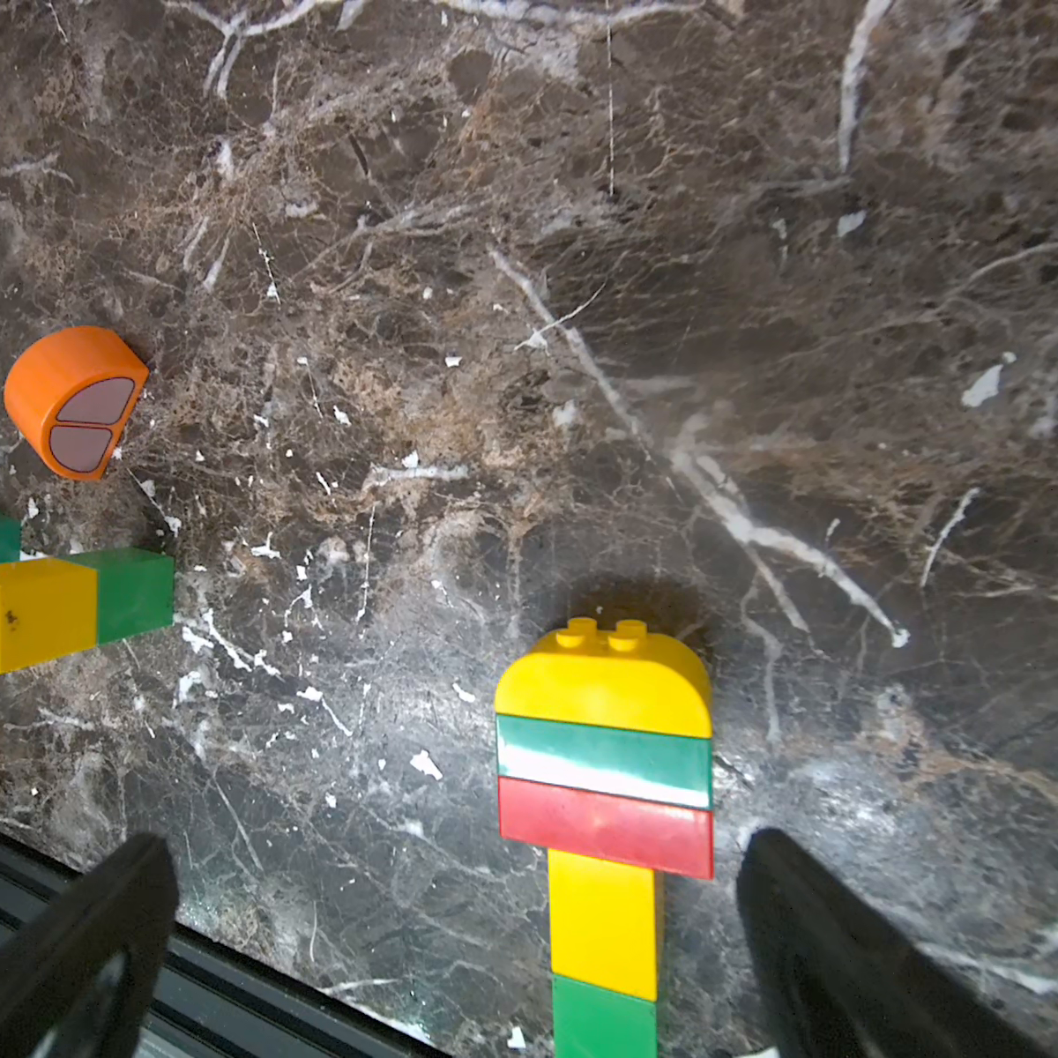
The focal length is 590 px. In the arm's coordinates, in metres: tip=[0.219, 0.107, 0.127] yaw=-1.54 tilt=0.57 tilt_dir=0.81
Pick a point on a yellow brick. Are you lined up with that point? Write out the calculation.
Yellow brick: pixel (20, 613)
Spot straight below the gripper: (583, 690)
Offset right in the image ≈ -0.205 m
Offset up in the image ≈ 0.010 m
Image right, in the arm's axes = (cos(yaw), sin(yaw)) = (cos(-1.54), sin(-1.54)) = (0.031, -1.000)
Image up, in the arm's axes = (-sin(yaw), cos(yaw)) = (1.000, 0.031)
Move = offset right × image right + offset up × image up = -0.205 × (0.031, -1.000) + 0.010 × (1.000, 0.031) = (0.004, 0.205) m
Goal = tip + move = (0.219, 0.107) + (0.004, 0.205) = (0.223, 0.312) m
Length of the move = √(0.004² + 0.205²) = 0.205 m
Lined up (within 0.02 m)? 0.205 ≥ 0.02, so no
